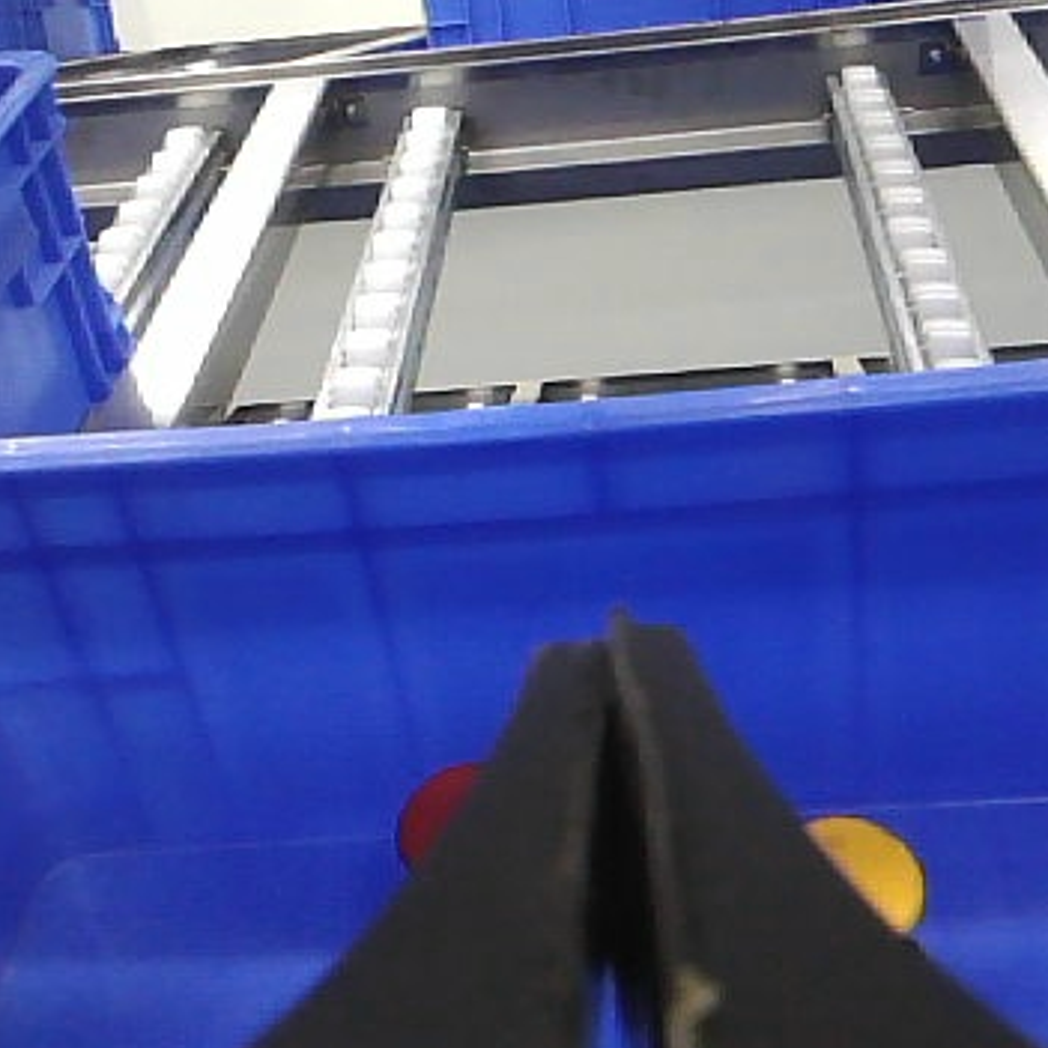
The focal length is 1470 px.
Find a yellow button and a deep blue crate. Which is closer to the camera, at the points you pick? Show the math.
Yellow button: at (873, 858), depth ≈ 37.0 cm
Deep blue crate: at (31, 768), depth ≈ 46.8 cm
Compare the depths: 37.0 < 46.8
Answer: yellow button
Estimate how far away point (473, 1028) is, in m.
0.066
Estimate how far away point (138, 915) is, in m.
0.472
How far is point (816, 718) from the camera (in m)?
0.452
